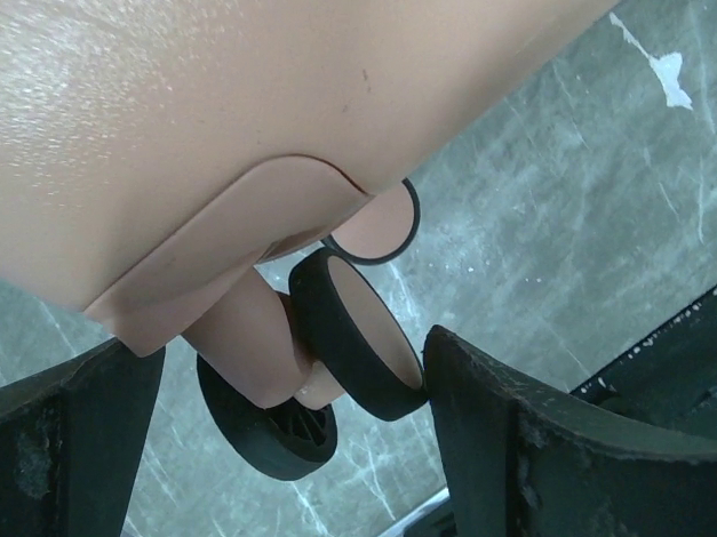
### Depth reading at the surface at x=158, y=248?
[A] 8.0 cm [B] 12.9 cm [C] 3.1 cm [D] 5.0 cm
A

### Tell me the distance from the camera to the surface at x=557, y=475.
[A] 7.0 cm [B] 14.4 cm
A

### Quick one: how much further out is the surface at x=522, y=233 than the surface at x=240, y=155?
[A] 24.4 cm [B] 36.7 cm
A

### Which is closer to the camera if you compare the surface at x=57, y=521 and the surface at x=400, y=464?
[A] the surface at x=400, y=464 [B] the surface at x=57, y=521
B

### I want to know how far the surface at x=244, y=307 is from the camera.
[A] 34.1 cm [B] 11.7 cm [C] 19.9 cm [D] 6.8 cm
B

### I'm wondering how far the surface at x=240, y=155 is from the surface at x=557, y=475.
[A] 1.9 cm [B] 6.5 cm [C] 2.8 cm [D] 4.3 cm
B

